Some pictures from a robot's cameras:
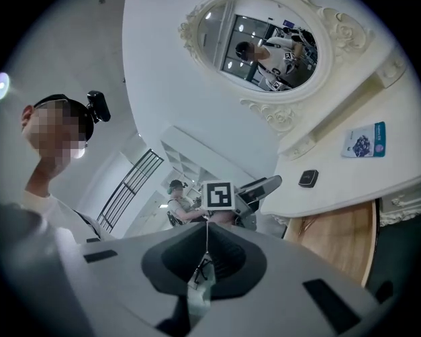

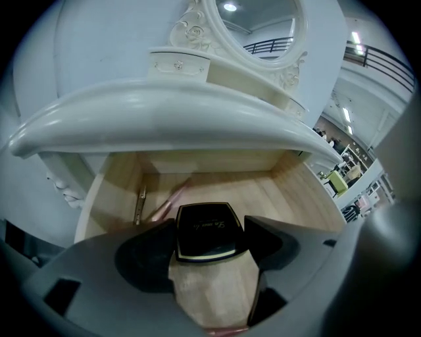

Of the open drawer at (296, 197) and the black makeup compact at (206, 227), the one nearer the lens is the black makeup compact.
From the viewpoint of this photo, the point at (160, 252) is 67 mm away.
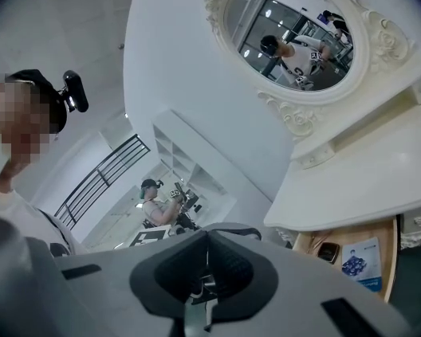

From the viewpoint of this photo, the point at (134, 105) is 1834 mm away.
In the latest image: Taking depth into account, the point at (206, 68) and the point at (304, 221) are 901 mm apart.
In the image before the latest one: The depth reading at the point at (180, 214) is 107 mm.
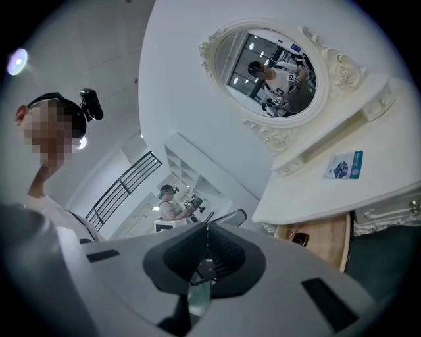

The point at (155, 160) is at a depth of 3436 mm.
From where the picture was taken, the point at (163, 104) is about 1032 mm away.
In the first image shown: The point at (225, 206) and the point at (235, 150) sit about 813 mm from each other.
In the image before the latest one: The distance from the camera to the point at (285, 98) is 447 mm.
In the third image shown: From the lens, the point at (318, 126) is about 424 mm away.
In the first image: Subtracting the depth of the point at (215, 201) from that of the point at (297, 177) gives 163 mm.
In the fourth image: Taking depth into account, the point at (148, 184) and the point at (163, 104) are 2633 mm apart.
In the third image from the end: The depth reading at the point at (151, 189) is 136 mm.
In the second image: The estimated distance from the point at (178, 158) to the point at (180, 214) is 81 mm.
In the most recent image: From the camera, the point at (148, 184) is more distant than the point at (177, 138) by 1640 mm.
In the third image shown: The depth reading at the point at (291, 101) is 440 mm.
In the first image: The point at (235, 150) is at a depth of 950 mm.
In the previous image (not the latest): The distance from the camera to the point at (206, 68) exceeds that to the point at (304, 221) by 302 mm.
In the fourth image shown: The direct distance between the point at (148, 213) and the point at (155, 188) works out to 1615 mm.
